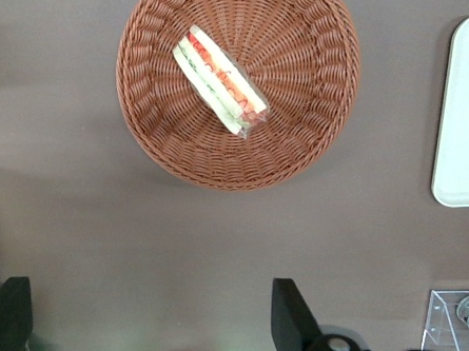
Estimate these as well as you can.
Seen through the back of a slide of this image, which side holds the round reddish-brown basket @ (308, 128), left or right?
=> Left.
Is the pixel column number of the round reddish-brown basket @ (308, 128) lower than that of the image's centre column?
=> No.
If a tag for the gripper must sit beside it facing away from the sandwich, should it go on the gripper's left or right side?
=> Left.
